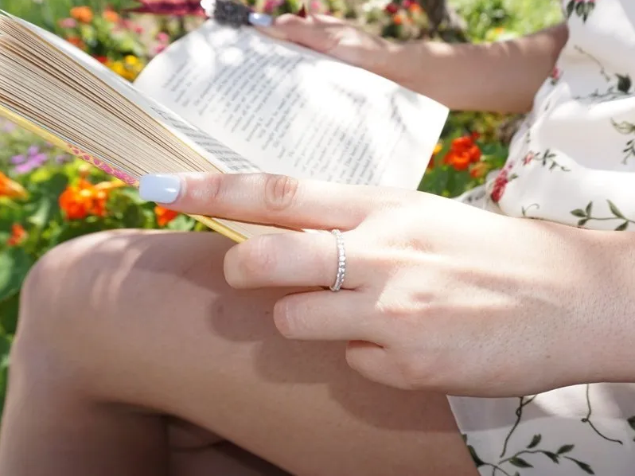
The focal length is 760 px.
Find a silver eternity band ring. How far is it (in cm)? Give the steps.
Location: (340, 261)
Edges: (337, 290), (340, 231)
Apparent size = √((340 − 337)² + (290 − 231)²) = 59 px
Actual size ≈ 1.9 cm
Distance = focal length × actual size ÷ apparent size = 760 × 1.9 ÷ 59 = 24.5 cm
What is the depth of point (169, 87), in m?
0.345
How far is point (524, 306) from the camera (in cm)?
24.3
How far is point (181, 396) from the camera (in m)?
0.311
